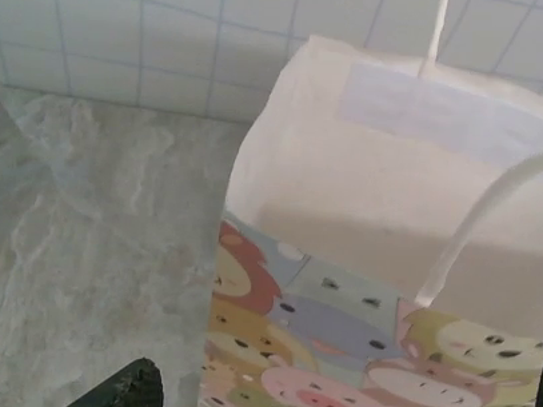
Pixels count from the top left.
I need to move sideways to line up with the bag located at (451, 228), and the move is 3 inches to the right.
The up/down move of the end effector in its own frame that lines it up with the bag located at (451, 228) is 4 inches down.
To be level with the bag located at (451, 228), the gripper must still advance 9 inches.
